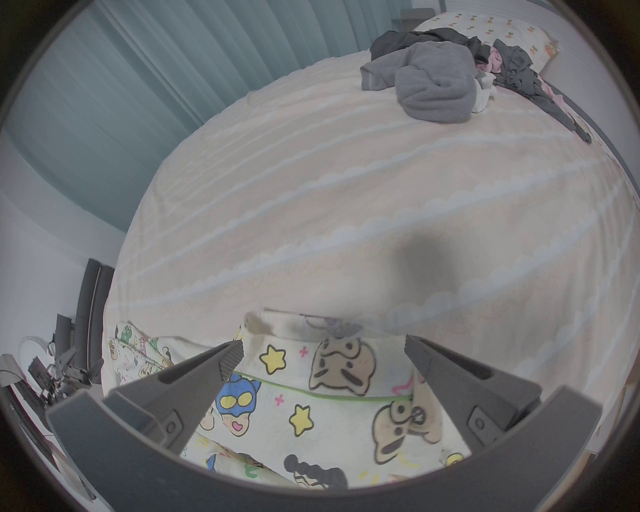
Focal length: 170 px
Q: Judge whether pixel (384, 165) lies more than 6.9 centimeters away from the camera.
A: Yes
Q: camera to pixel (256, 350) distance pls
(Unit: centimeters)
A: 13 centimeters, roughly.
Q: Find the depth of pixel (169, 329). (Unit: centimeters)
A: Pixel (169, 329) sits about 18 centimeters away.
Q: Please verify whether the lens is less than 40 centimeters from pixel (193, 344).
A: Yes
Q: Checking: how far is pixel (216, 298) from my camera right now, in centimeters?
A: 17 centimeters.
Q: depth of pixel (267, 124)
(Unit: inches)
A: 13 inches.
